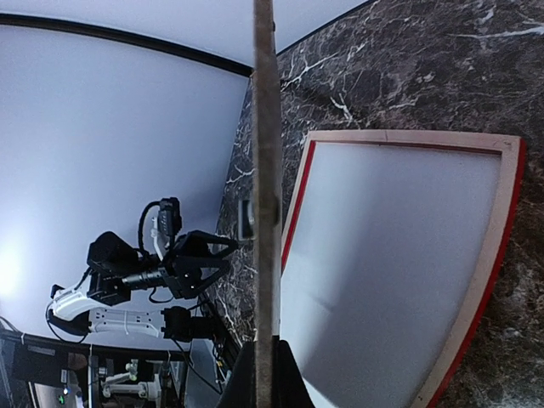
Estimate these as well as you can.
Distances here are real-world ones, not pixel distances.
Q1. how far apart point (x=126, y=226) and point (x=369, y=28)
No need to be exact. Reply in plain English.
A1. The real-world distance between point (x=126, y=226) and point (x=369, y=28) is approximately 79 cm.

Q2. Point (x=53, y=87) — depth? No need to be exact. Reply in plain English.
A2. From where the picture was taken, point (x=53, y=87) is about 66 cm away.

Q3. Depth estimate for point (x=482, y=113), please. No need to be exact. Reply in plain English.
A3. Along the camera's viewing axis, point (x=482, y=113) is 22 cm out.

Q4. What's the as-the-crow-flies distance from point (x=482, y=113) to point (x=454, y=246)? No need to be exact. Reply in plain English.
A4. The distance of point (x=482, y=113) from point (x=454, y=246) is about 13 cm.

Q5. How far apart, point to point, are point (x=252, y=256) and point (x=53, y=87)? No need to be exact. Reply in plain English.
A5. Point (x=252, y=256) and point (x=53, y=87) sit about 75 cm from each other.

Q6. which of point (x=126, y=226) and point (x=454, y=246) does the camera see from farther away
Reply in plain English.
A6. Out of point (x=126, y=226) and point (x=454, y=246), the one further from the camera is point (x=126, y=226).

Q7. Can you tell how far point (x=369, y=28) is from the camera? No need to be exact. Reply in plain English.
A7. The estimated depth of point (x=369, y=28) from the camera is 38 cm.

